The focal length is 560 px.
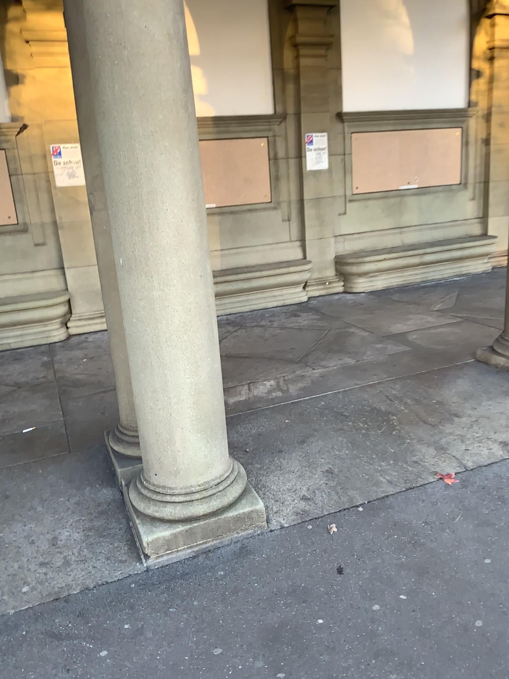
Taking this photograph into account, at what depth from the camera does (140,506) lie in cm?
254

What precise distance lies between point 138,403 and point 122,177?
0.98 meters

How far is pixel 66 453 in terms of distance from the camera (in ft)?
11.3

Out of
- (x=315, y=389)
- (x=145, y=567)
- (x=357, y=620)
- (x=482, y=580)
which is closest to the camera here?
(x=357, y=620)

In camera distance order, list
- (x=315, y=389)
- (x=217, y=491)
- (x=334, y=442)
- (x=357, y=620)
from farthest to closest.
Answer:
(x=315, y=389) > (x=334, y=442) > (x=217, y=491) > (x=357, y=620)

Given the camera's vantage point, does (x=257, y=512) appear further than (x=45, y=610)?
Yes

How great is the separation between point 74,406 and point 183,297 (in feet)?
7.15

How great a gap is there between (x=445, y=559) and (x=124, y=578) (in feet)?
4.36

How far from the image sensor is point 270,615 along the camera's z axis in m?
2.09

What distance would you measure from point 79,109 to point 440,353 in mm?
3465

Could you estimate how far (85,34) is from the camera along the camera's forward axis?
7.03 feet

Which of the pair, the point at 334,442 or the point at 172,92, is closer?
the point at 172,92

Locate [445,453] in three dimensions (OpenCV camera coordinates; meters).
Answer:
(1.07, 0.68, 3.14)

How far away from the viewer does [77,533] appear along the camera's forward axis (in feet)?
8.69

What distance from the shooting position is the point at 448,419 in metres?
3.55

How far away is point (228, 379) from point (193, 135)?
2.51m

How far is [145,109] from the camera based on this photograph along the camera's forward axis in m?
2.11

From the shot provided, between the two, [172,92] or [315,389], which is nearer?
[172,92]

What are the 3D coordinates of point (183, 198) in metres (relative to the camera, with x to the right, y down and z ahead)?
(-0.28, -0.53, 2.25)

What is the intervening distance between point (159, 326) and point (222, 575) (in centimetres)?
106

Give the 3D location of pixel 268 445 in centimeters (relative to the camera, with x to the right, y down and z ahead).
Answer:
(9, 68, 338)

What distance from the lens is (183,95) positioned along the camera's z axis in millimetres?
2182

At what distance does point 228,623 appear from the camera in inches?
81.3
